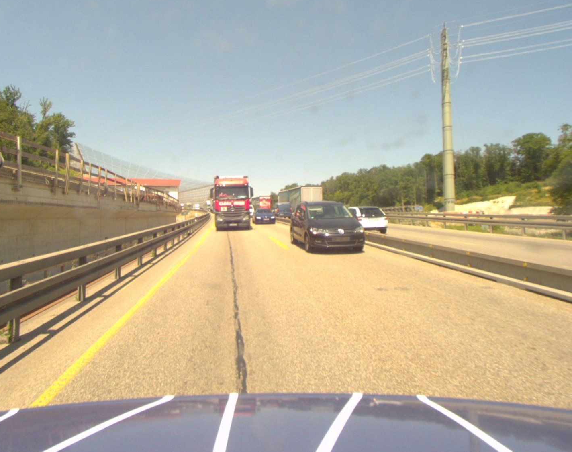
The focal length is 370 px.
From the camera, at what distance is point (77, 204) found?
16123mm

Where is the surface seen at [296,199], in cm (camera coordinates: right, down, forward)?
(70, -360, 4876)

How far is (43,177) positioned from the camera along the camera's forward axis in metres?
13.0

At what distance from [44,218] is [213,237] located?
349 inches

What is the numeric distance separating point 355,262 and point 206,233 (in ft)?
48.5

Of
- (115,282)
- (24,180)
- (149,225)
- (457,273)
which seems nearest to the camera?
(115,282)

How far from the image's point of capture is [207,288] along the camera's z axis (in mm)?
7577

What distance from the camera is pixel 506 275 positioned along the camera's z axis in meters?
7.31

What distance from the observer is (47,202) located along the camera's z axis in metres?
13.3

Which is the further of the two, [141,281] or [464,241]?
[464,241]

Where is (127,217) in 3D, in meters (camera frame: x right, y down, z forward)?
(-13.32, -0.72, 28.40)

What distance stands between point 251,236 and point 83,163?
380 inches

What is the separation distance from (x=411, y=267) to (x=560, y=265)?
350 centimetres

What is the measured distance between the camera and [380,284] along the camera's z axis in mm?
7985

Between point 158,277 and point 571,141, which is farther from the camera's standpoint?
point 571,141

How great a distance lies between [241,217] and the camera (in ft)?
83.3

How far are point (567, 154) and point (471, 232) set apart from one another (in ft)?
202

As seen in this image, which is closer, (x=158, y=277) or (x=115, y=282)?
(x=115, y=282)

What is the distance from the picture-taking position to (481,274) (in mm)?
7986

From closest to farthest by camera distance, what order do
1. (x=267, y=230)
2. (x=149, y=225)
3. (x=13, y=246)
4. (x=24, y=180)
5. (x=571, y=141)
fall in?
(x=24, y=180)
(x=13, y=246)
(x=267, y=230)
(x=149, y=225)
(x=571, y=141)

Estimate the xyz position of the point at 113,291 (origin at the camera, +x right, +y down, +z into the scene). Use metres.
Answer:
(-3.70, 1.39, 7.30)

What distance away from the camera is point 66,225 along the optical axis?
56.4ft

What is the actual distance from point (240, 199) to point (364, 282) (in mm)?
18194
